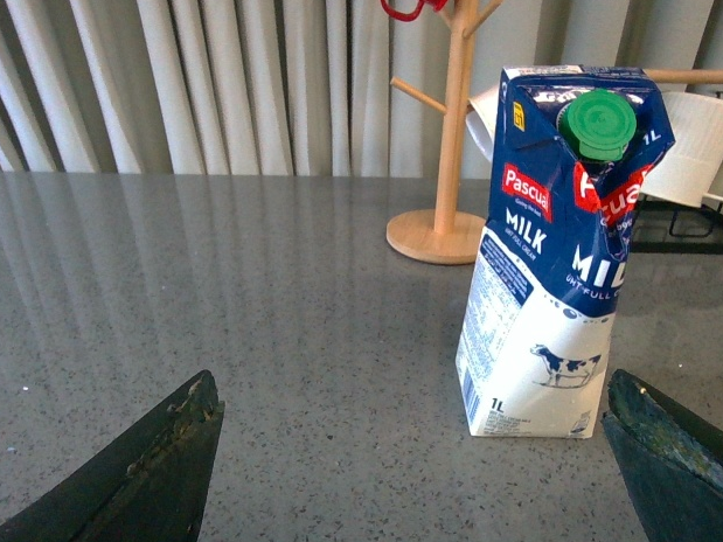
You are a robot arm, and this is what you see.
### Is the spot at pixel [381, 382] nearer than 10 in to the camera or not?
No.

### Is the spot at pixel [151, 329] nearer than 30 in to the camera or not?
Yes.

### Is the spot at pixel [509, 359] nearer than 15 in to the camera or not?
Yes.

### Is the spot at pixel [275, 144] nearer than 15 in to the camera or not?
No.

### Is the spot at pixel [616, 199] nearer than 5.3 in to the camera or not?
No.

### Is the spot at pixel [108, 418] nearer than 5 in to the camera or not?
No.

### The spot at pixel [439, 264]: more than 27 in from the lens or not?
No.

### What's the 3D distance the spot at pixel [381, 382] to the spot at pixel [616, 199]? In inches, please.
7.6 in.

